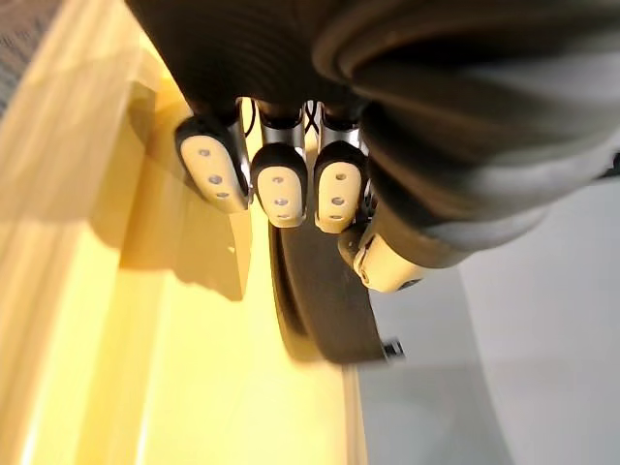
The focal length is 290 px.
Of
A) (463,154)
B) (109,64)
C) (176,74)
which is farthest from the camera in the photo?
(109,64)

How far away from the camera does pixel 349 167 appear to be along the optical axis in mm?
94

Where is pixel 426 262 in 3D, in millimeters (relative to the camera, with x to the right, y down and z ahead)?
(27, 5, 73)

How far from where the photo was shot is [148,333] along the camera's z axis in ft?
0.255

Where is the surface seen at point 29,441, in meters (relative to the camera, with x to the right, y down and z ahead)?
(-0.056, 0.038, 0.055)

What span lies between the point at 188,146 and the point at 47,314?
55 mm

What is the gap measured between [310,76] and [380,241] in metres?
0.045

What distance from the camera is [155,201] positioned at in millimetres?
91

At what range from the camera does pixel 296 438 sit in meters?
0.173

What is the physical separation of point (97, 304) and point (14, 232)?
3.0 centimetres

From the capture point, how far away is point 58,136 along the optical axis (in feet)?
0.281

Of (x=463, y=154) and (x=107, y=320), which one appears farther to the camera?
(x=107, y=320)

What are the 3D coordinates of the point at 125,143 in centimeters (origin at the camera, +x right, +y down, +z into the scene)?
(-6.0, -3.1, 9.0)

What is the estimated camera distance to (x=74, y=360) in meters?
0.063

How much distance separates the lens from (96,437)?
0.067m

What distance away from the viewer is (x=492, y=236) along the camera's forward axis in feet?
0.202

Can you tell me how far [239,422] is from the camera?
0.391ft

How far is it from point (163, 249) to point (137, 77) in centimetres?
6.1

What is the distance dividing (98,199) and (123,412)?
0.055 m

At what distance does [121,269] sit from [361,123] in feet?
0.247

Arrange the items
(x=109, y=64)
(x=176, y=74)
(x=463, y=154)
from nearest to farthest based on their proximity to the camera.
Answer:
(x=463, y=154) < (x=176, y=74) < (x=109, y=64)

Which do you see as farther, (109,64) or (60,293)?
(109,64)

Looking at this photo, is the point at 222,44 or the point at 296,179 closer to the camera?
the point at 222,44
